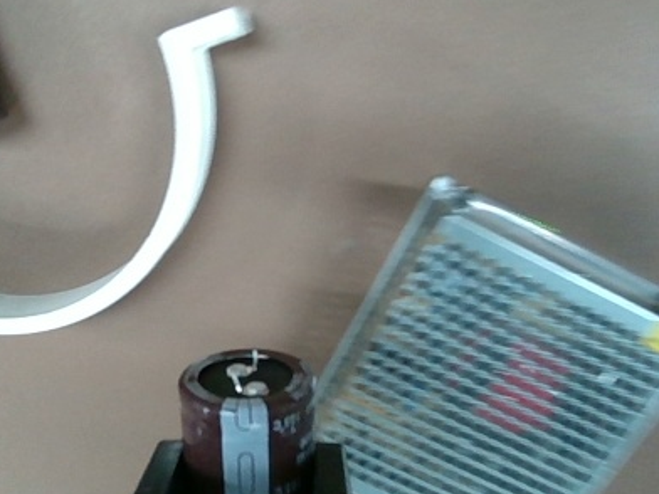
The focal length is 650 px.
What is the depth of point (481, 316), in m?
0.218
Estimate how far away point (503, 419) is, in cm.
23.0
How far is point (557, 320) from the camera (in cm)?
21.5
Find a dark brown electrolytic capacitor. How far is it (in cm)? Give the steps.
Location: (244, 399)
Opposite edges: (189, 469), (311, 469)
Apparent span = 311 - 189 = 122 px
Actual span ≈ 2.8 cm
Distance from the camera = focal length · actual span / apparent span = 650 · 2.8 / 122 = 14.9 cm
